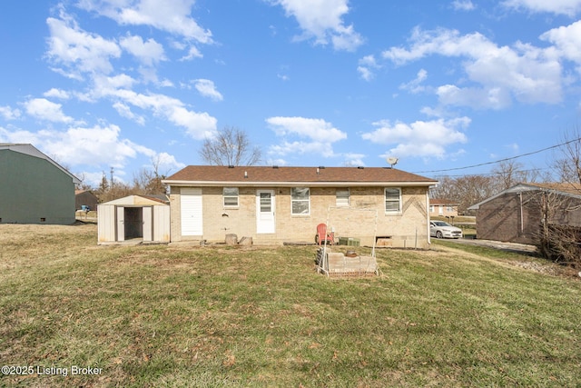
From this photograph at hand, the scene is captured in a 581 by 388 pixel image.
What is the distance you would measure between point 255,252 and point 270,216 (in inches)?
131

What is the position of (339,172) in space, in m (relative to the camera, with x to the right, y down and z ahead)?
(2.75, -1.21, 15.95)

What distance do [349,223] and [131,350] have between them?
11451 millimetres

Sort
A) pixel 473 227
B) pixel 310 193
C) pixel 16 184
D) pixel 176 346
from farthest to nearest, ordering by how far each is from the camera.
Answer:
pixel 473 227 → pixel 16 184 → pixel 310 193 → pixel 176 346

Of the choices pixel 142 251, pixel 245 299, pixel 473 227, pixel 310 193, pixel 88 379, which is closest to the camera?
pixel 88 379

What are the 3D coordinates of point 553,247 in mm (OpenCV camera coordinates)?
(11535, 2351, 12617)

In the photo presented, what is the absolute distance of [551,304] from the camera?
680cm

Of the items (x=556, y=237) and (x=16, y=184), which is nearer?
(x=556, y=237)

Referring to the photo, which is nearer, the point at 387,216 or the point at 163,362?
the point at 163,362

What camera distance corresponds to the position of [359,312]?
18.1 ft

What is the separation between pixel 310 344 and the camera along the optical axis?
4.32m

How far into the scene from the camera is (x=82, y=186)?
59.4 m

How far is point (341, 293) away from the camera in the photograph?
6453mm

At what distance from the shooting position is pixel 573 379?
12.6 feet

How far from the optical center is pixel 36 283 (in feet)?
21.8

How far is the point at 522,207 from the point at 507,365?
23.0 m

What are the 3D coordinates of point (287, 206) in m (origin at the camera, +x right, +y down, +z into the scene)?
(-0.15, 0.62, 13.99)

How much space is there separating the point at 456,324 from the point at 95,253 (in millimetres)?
10976

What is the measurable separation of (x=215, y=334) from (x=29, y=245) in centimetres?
1233

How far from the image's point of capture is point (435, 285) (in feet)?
24.7

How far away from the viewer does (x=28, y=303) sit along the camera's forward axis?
544 centimetres

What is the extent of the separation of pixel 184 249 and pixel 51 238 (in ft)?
26.4

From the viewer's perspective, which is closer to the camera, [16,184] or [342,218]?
[342,218]
